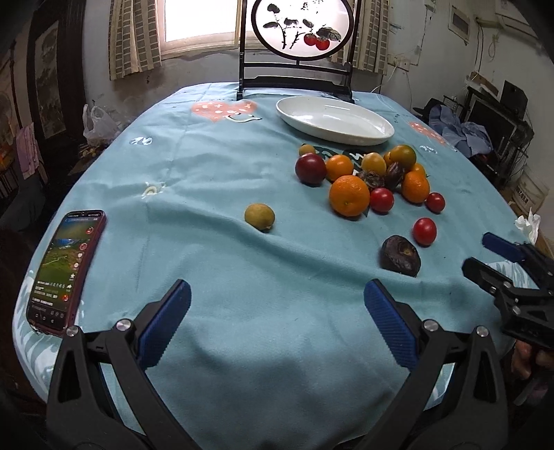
What translation vector, in cm, points from the camera to the dark-framed round painted screen? Axes: x right, y up, z forward.
Answer: (6.4, 52.9, 48.4)
